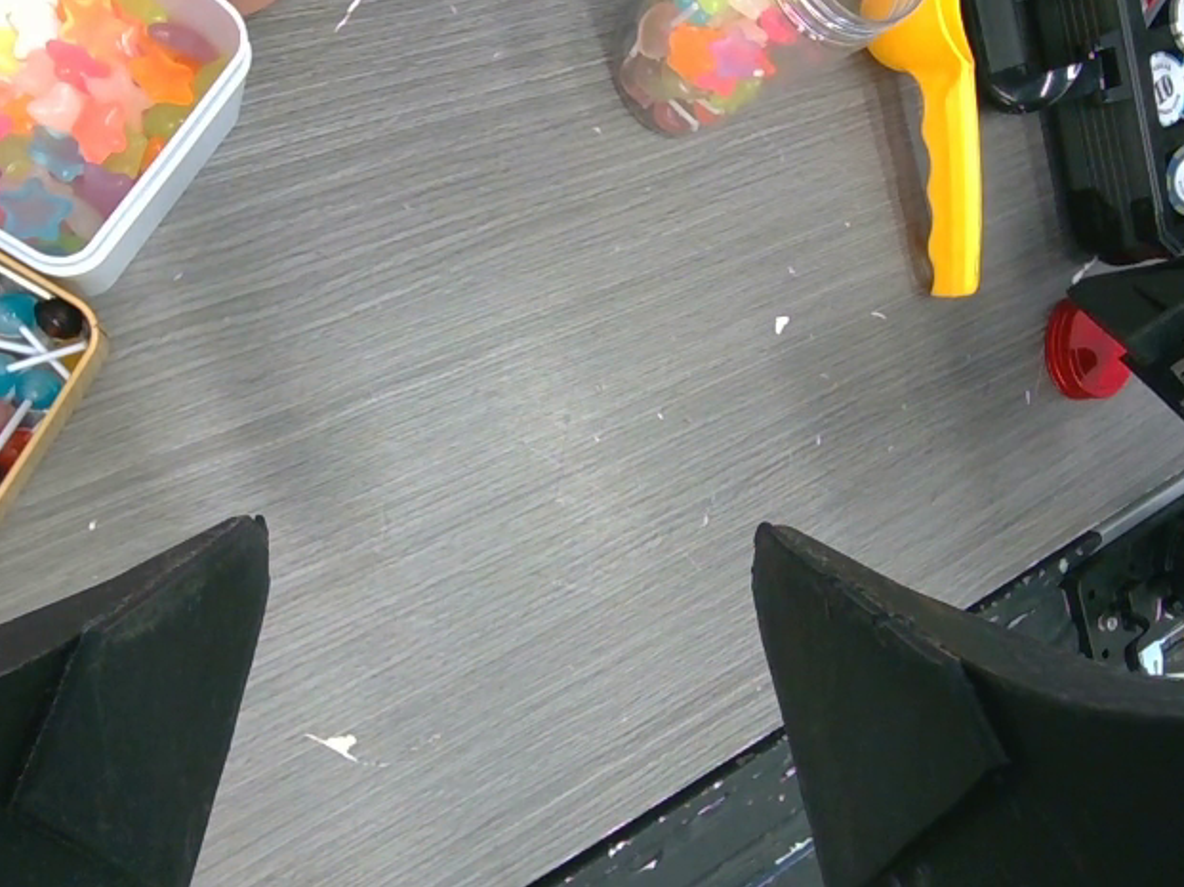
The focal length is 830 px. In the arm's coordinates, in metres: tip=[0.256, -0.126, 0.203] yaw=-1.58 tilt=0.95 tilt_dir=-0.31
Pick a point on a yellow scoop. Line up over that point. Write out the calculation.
Yellow scoop: pixel (923, 48)
Spot straight below the gripper: (329, 491)
Offset right in the image ~ 0.270 m
Offset up in the image ~ 0.206 m
Image right, in the arm's axes = (cos(yaw), sin(yaw)) = (cos(-1.58), sin(-1.58)) = (-0.009, -1.000)
Image up, in the arm's axes = (-sin(yaw), cos(yaw)) = (1.000, -0.009)
Move = offset right * image right + offset up * image up = 0.270 * (-0.009, -1.000) + 0.206 * (1.000, -0.009) = (0.204, -0.272) m
New position = tip + move = (0.256, -0.126) + (0.204, -0.272) = (0.460, -0.398) m
Length of the move = sqrt(0.204**2 + (-0.272)**2) = 0.340 m
Lined up already (within 0.02 m)? 0.340 >= 0.02, so no
